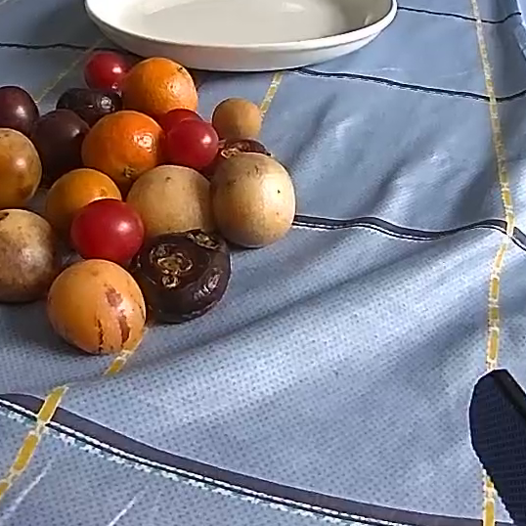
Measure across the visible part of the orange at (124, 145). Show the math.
Actual size ~ 3.9 cm
Opposite edges: (94, 125), (155, 167)
Size in the image = sqrt((155 - 94)**2 + (167 - 125)**2) = 74 px
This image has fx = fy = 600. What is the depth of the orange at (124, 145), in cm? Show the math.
Depth = focal length * actual size / size in the image = 600 * 3.9 / 74 = 31.6 cm
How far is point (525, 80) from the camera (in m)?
0.421
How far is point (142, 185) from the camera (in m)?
0.293
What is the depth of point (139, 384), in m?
0.214
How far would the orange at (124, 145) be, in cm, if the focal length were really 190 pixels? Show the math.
Depth = focal length * actual size / size in the image = 190 * 3.9 / 74 = 10.0 cm
